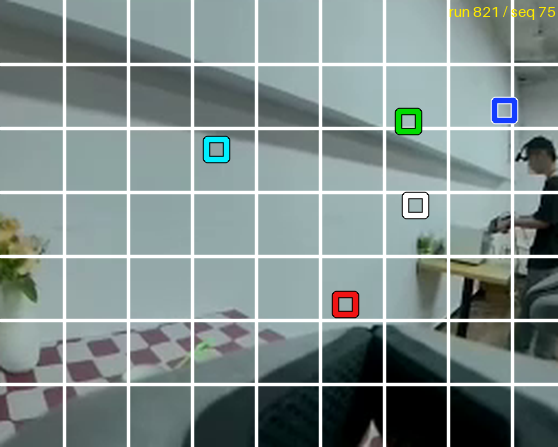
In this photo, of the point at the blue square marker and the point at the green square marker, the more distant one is the point at the blue square marker.
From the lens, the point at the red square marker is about 1.6 m away.
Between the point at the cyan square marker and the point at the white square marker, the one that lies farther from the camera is the point at the white square marker.
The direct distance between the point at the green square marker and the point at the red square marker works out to 1.0 m.
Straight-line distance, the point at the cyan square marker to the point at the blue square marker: 3.4 m.
